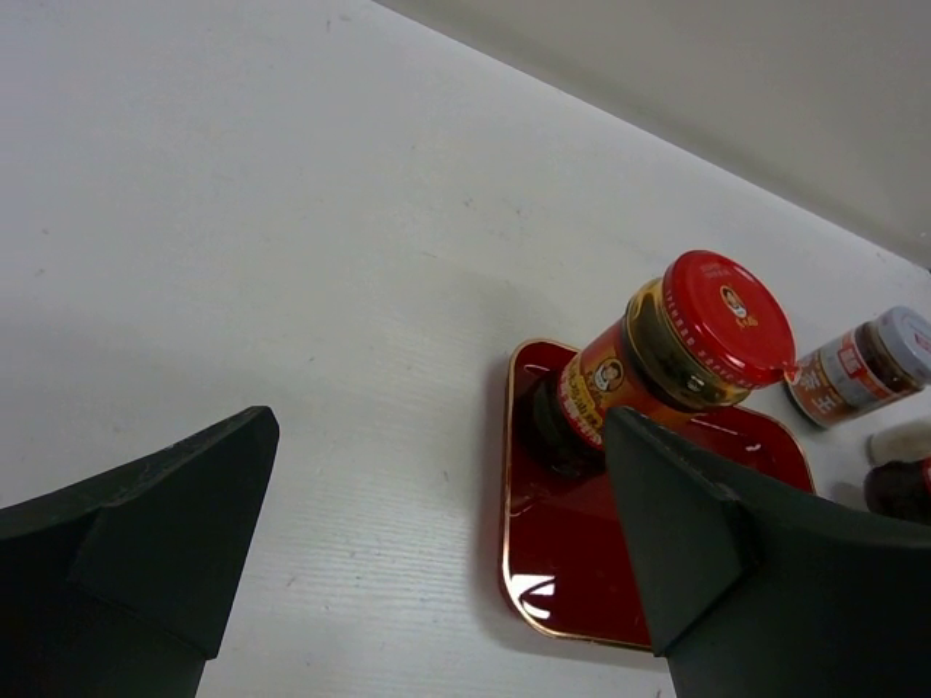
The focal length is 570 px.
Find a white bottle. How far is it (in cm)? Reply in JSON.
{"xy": [906, 442], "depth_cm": 45.5}
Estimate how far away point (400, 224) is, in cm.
37.3
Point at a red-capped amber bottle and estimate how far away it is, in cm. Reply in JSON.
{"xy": [703, 335], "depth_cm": 21.9}
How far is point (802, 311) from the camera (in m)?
0.543
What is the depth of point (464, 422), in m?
0.319
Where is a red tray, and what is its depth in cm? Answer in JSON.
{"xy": [568, 575], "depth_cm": 29.3}
